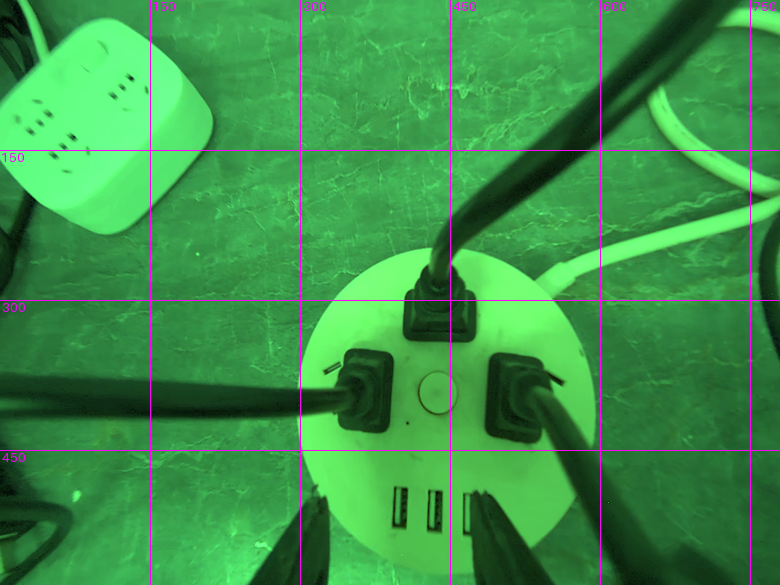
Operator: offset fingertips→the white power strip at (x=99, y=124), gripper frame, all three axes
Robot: Left 0.158 m, up 0.088 m, forward 0.140 m.
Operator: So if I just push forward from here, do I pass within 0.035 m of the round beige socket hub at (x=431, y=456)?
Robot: Yes.
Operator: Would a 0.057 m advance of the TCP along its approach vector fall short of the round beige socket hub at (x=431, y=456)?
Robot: No.
